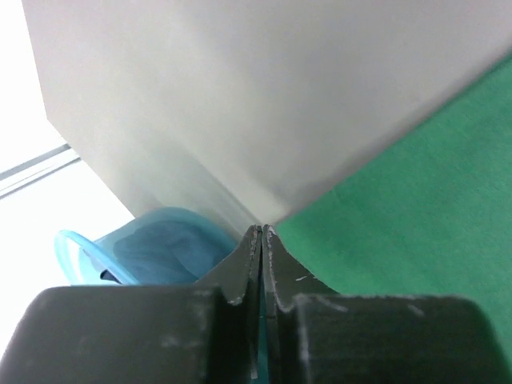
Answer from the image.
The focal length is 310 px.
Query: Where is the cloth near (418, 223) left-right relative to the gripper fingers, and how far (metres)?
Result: That's 0.059 m to the right.
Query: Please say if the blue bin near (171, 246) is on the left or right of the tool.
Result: Confirmed: left.
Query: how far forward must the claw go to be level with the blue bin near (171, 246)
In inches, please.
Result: Close to 1.6 in.
